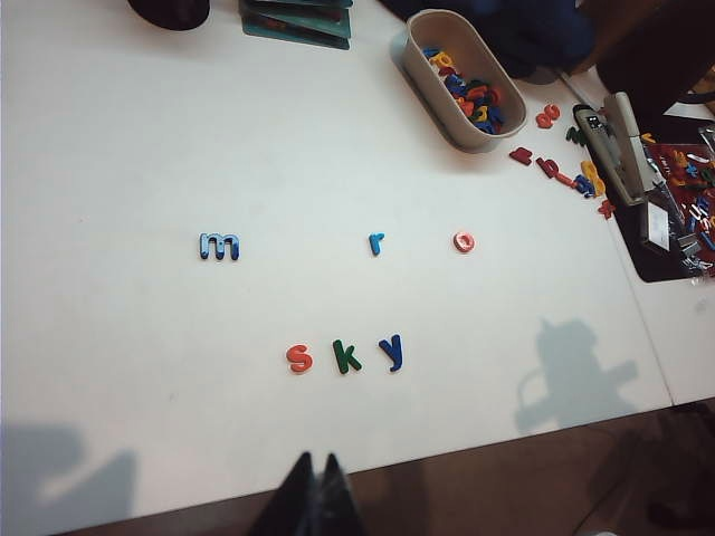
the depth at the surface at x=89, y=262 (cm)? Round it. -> 42 centimeters.
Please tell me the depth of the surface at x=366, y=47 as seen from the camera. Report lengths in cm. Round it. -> 65 centimeters.
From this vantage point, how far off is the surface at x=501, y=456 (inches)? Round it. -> 53 inches.
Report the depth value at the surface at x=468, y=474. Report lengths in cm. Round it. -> 129 centimeters.
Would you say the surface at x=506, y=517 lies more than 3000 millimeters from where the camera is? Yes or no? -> No.
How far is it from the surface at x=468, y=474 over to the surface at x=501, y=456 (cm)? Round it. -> 11 centimeters.
